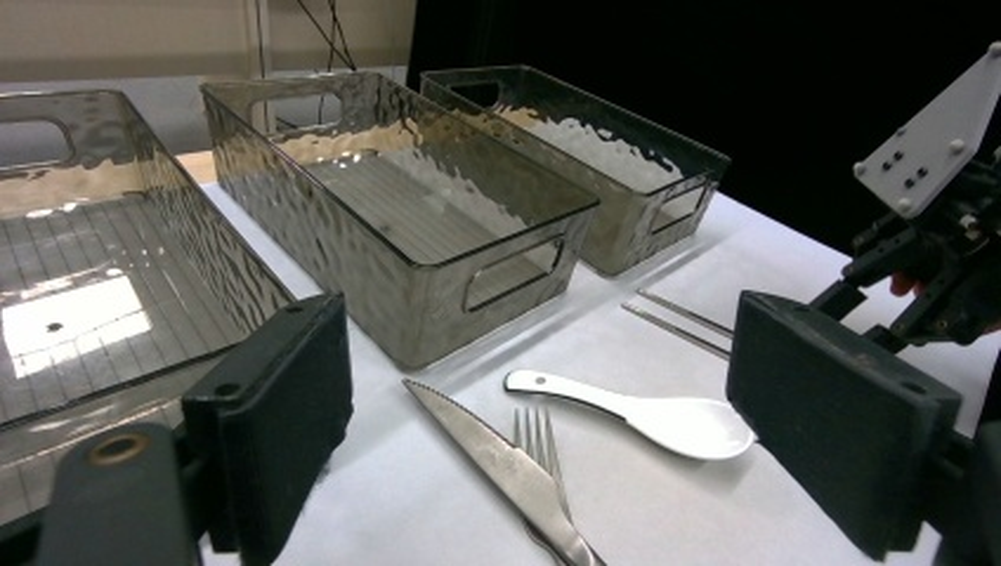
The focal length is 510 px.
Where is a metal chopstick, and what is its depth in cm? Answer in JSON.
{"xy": [640, 312], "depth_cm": 37.6}
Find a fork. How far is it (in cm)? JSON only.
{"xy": [537, 444], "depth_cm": 26.9}
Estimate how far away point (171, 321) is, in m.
0.283
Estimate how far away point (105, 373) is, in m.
0.250
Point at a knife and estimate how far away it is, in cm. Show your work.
Location: (508, 465)
Endpoints: (494, 481), (526, 452)
Size in the image = √((526 - 494)² + (481 - 452)²) = 43 px
Actual size ≈ 2.0 cm
Distance = focal length · actual size / size in the image = 510 · 2.0 / 43 = 23.7 cm
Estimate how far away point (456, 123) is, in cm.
41.2
